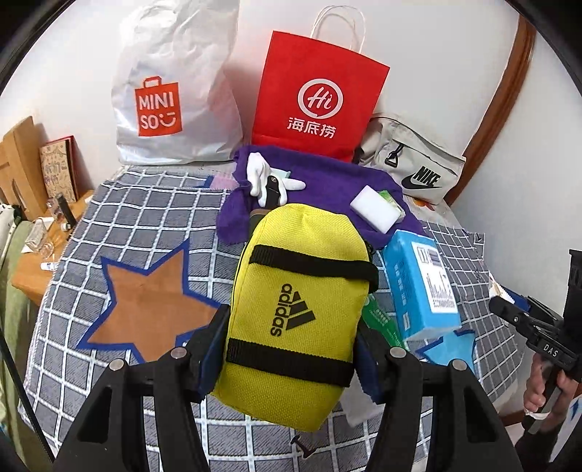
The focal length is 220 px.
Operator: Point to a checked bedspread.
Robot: (145,225)
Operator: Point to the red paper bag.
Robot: (316,101)
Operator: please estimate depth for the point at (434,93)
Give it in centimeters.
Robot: 40.1
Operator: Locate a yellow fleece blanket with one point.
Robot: no yellow fleece blanket in this image
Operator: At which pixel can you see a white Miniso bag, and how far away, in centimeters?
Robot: (170,97), 23.5cm
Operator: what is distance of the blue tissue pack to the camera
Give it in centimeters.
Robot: 25.3
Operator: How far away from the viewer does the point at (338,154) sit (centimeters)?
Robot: 43.9
